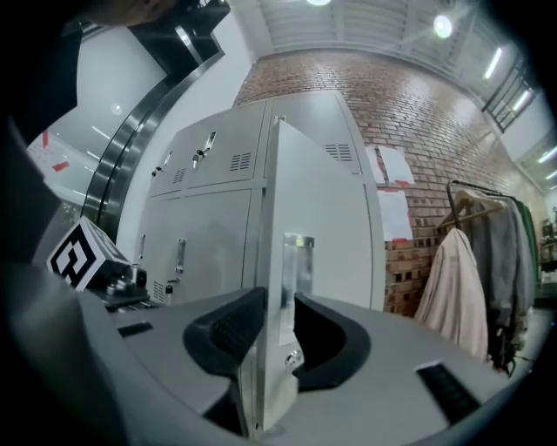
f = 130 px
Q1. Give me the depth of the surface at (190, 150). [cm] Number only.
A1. 47.0

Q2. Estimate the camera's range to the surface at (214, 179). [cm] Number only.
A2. 38.4

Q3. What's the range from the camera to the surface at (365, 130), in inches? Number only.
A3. 30.3

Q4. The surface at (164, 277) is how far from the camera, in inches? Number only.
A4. 13.4

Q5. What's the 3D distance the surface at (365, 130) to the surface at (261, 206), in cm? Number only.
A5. 105.5

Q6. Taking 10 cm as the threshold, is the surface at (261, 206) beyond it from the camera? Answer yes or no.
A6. Yes.

